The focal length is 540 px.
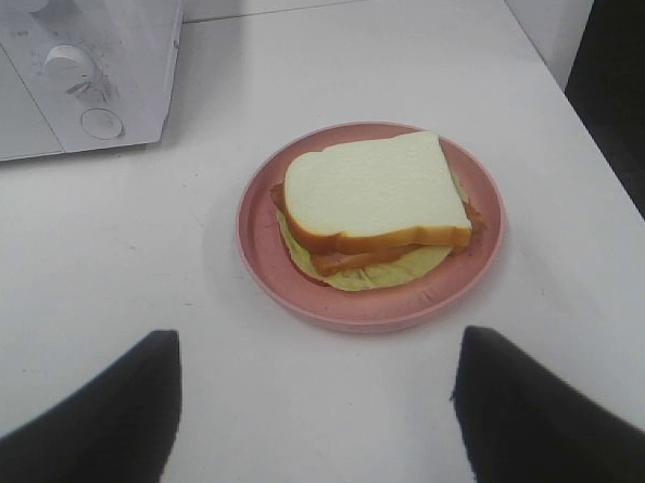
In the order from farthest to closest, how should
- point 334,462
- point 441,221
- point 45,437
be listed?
point 441,221
point 334,462
point 45,437

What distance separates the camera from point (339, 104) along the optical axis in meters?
0.561

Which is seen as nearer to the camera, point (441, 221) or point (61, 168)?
point (441, 221)

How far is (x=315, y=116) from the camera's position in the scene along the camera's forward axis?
21.72 inches

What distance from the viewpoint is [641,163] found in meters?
1.484

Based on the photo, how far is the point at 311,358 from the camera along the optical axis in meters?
0.385

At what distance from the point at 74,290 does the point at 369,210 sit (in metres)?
0.246

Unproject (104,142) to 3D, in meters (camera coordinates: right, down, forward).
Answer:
(-0.205, -0.093, 0.512)

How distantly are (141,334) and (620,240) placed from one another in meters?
0.374

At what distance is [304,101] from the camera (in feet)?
1.866

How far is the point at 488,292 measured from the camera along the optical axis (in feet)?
1.334

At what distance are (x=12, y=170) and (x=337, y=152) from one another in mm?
333

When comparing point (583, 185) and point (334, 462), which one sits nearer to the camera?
point (334, 462)

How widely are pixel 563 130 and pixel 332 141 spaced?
218 mm

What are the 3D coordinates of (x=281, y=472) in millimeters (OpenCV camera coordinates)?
(-25, 142, 339)

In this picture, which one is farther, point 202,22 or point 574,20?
point 202,22

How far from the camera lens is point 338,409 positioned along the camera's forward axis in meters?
0.361

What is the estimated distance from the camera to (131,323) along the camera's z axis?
0.415 metres

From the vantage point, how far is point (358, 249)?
388 millimetres

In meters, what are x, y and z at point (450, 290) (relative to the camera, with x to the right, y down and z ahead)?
(0.092, 0.035, 0.394)

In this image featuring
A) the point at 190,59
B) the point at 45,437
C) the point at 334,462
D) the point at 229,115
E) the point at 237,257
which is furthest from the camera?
the point at 190,59

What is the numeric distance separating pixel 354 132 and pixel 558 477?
1.394 feet

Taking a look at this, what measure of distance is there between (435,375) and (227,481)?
0.150 m
